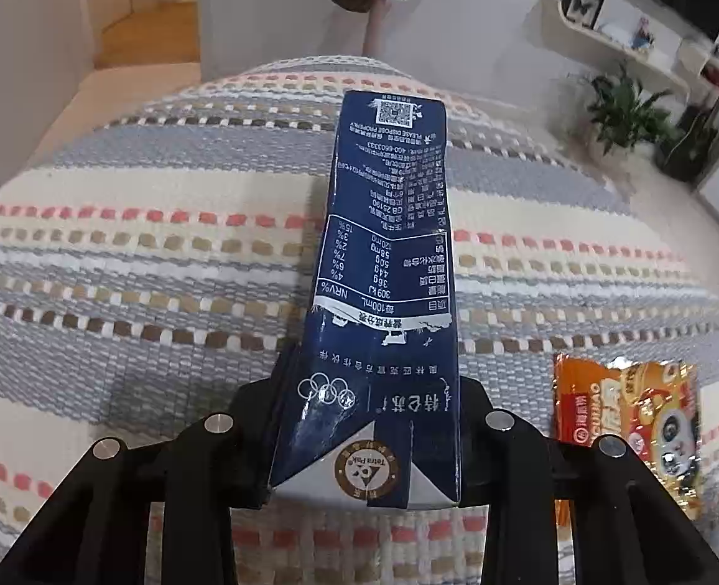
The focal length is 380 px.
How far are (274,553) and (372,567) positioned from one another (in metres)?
0.032

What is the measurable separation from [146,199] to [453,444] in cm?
15.8

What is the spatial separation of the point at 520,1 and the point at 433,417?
1684 millimetres

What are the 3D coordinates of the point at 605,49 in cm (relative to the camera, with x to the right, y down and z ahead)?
(114.4, -108.3, 122.3)

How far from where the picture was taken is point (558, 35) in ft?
3.977

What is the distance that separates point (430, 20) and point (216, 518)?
163.6 cm

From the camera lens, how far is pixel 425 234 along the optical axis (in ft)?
0.318

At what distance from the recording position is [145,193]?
0.153 m

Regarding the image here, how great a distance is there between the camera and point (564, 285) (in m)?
0.170

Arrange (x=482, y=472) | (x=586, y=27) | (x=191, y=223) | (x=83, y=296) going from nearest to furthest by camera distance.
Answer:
(x=482, y=472) → (x=83, y=296) → (x=191, y=223) → (x=586, y=27)

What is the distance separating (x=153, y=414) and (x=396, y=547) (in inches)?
3.64

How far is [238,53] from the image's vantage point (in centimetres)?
133.0

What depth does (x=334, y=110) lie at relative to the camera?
0.666 ft

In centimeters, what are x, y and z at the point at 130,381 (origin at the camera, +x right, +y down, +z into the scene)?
(-8.1, 3.4, 11.6)

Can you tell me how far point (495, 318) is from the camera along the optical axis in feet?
0.508

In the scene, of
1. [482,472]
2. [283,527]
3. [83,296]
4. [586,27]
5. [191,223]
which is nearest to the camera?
[482,472]

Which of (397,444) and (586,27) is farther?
(586,27)

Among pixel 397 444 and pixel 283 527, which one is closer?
pixel 397 444

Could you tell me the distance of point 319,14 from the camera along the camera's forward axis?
3.908ft

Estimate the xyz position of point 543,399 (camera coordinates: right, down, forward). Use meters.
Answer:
(0.075, 0.045, 0.140)

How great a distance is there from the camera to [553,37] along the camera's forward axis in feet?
4.016

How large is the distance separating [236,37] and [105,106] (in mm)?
699
